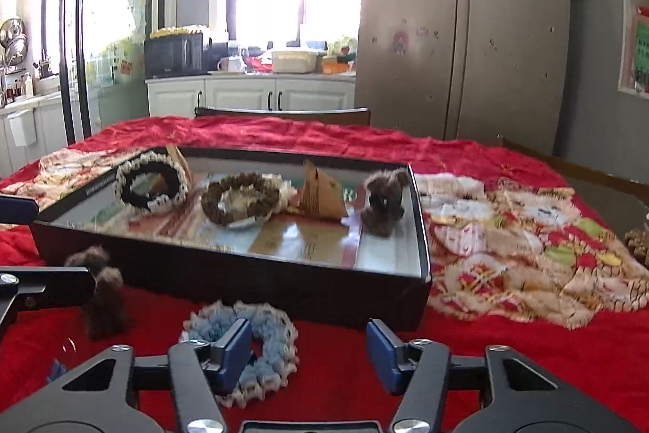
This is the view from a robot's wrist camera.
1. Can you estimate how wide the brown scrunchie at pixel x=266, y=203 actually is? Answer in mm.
68 mm
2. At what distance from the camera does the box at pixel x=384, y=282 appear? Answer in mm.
189 mm
